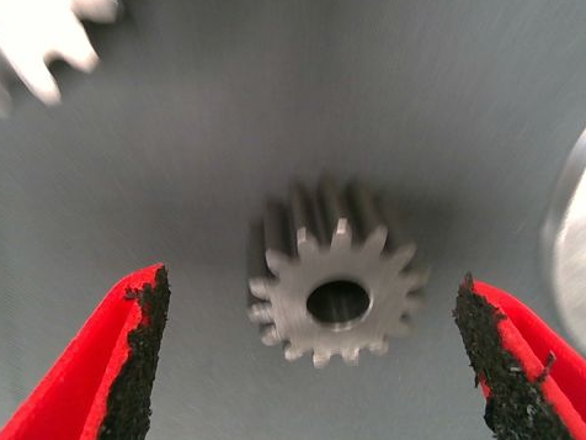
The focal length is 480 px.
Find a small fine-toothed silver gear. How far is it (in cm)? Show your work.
Location: (336, 284)
Edge pixels: (334, 353), (342, 189)
Apparent span = √((342 − 334)² + (353 − 189)²) = 164 px
Actual span ≈ 4.2 cm
Distance = focal length × actual span / apparent span = 480 × 4.2 / 164 = 12.3 cm
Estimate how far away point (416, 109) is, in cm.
11.9
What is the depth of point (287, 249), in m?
0.113
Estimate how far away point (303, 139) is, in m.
0.122
